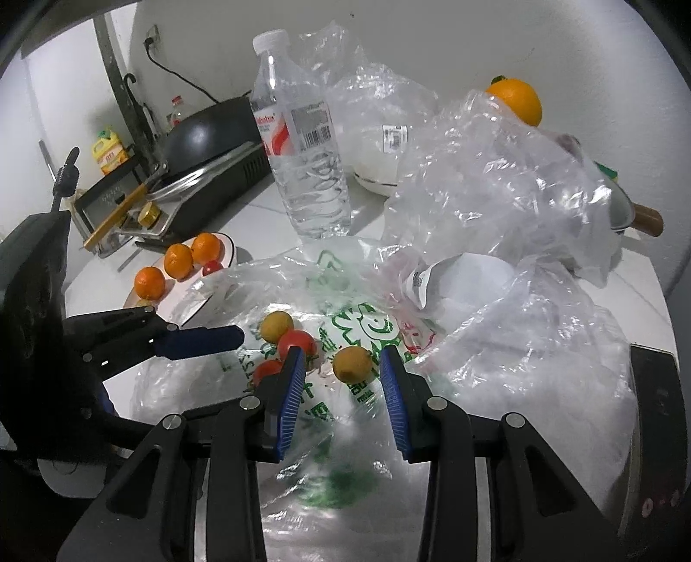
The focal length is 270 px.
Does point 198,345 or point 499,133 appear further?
point 198,345

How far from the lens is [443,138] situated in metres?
0.14

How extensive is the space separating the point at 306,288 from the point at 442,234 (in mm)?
121

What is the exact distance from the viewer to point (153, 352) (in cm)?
12.6

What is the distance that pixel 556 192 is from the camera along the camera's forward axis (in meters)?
0.09

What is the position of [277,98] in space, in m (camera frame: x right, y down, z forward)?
(-0.052, -0.149, 0.174)

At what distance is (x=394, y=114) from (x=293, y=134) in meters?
0.14

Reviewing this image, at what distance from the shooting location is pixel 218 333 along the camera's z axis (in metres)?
0.15

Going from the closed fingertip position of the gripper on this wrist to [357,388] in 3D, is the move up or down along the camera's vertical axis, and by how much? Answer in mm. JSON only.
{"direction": "down", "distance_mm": 34}

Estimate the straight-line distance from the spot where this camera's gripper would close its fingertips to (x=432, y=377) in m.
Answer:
0.06

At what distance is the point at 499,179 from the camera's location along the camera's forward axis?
0.360 feet

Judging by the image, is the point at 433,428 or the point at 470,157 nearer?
the point at 433,428

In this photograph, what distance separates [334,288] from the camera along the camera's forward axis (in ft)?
0.72

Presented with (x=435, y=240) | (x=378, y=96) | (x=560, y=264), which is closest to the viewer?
(x=560, y=264)

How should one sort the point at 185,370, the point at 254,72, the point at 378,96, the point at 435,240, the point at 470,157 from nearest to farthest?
the point at 470,157
the point at 435,240
the point at 185,370
the point at 378,96
the point at 254,72

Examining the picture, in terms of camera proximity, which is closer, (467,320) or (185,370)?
(467,320)

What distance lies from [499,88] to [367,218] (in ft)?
0.94

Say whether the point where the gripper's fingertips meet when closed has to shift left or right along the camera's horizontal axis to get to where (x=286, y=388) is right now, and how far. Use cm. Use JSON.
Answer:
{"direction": "left", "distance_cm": 2.0}

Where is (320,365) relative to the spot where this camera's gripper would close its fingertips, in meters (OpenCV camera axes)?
(-0.017, 0.024, 0.057)

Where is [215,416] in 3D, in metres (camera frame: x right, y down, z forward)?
(-0.042, 0.044, 0.073)

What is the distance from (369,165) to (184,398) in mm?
311

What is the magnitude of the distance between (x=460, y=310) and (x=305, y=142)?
0.581 feet

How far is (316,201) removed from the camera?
245 mm

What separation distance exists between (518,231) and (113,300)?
558 mm

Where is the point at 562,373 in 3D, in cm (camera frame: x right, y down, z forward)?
(11.9, 4.9, 10.0)

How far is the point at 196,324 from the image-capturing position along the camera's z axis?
199 millimetres

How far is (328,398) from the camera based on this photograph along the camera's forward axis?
0.17 metres
